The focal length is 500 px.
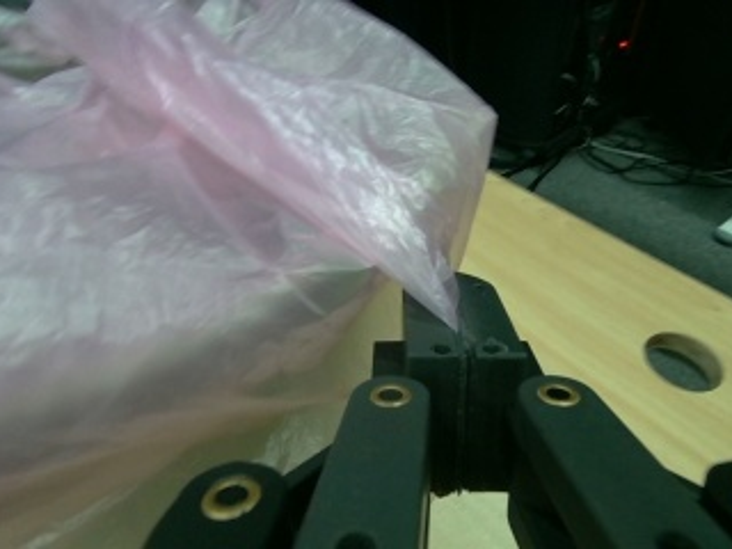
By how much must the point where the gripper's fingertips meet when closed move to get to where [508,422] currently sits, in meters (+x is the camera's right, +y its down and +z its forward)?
(0.005, 0.016, -0.036)

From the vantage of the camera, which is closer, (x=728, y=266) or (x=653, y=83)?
(x=728, y=266)

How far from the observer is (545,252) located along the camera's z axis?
1.308 ft

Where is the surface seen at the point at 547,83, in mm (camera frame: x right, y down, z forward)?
(556, -583, 1478)

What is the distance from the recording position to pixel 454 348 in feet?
0.270

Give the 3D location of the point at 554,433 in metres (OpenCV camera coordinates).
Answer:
(0.024, 0.020, 0.061)

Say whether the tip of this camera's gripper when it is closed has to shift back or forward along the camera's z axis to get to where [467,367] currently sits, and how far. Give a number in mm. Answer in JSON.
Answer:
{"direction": "back", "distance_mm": 31}

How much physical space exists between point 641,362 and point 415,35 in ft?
4.455

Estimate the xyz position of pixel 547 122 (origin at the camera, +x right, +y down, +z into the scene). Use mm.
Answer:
(590, -493, 1569)

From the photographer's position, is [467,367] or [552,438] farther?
[467,367]

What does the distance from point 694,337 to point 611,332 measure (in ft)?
0.187

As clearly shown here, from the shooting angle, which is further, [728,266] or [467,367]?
[728,266]

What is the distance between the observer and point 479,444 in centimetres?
7.9

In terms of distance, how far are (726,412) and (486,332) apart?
28.9 cm

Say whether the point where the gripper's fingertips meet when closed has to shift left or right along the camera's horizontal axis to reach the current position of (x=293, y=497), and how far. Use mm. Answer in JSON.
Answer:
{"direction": "left", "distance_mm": 25}

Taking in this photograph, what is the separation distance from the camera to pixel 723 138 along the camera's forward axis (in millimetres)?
1411

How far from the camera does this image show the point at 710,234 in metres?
1.418

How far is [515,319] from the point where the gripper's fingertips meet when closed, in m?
0.253

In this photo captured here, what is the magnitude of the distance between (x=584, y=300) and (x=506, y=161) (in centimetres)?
146.2

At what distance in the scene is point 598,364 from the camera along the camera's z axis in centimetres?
31.5

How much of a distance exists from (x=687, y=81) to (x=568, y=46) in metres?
0.414

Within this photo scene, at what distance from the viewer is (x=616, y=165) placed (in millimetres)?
1701

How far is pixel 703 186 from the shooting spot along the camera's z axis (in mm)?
1595

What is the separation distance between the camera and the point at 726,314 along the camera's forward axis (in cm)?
34.2

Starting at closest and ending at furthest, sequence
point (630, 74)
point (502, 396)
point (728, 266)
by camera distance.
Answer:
1. point (502, 396)
2. point (728, 266)
3. point (630, 74)

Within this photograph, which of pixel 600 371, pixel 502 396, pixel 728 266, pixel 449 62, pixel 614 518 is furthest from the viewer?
pixel 449 62

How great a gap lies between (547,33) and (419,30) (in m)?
0.368
